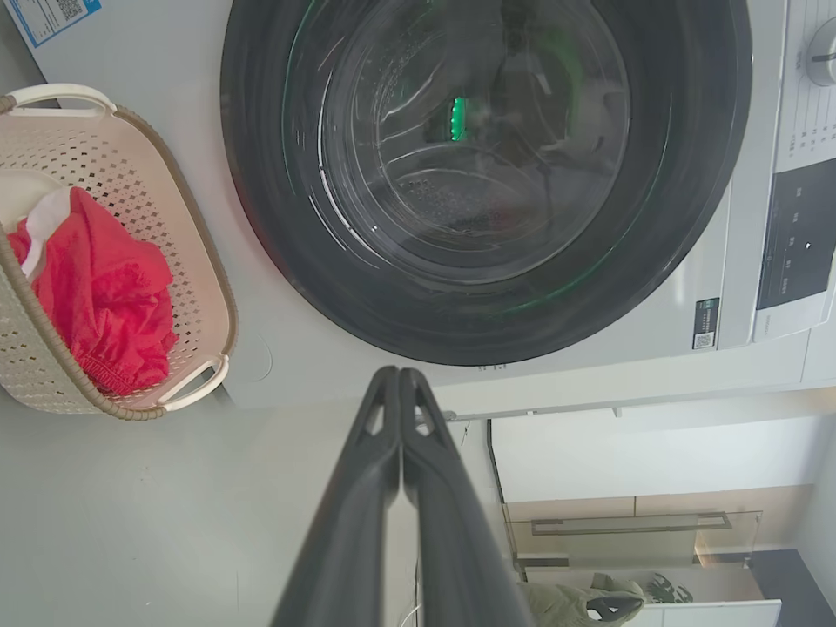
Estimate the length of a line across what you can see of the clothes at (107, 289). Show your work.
Physical size: about 21.3 cm
Endpoints: (53, 195), (161, 381)
Size in pixels = sqrt((161 - 53)^2 + (381 - 195)^2) = 215 px
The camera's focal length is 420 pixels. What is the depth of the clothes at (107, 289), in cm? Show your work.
Depth = focal length * physical size / size in pixels = 420 * 21.3 / 215 = 41.6 cm
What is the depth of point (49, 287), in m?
0.356
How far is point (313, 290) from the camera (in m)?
0.438
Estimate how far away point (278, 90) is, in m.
0.359
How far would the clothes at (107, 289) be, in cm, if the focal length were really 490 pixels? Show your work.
Depth = focal length * physical size / size in pixels = 490 * 21.3 / 215 = 48.5 cm
